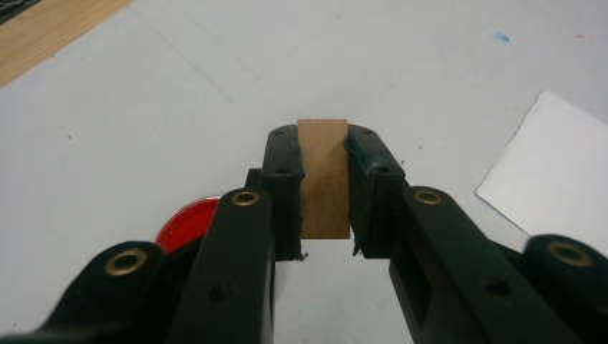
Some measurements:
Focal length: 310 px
> Depth reading at the small brown wooden block at (326, 178), in centimeters? No need to be exact.
Somewhere near 10 centimeters.
> how far is the round red dish at (187, 224) from the surface at (473, 76) in real life
Give it in centimeters. No need to be exact.
They're about 24 centimeters apart.
> How far into the scene is the round red dish at (187, 224), counting from the camera, in centimeters? No need to be exact.
The depth is 20 centimeters.
> In this image, which is closer: the surface at (210, 194) or the surface at (253, 27)?
The surface at (210, 194), by the look of it.
> Between the surface at (570, 142) and the small brown wooden block at (326, 178), how far is it, in centimeters? No need to be exact.
I'd say 22 centimeters.
> How far back from the lens is the surface at (473, 76), in centimeters? No need to be exact.
Somewhere near 24 centimeters.
> If I drew a straight line from the surface at (210, 194) to the surface at (320, 283), how long would it be, in centimeters? No need to be exact.
It comes to 10 centimeters.
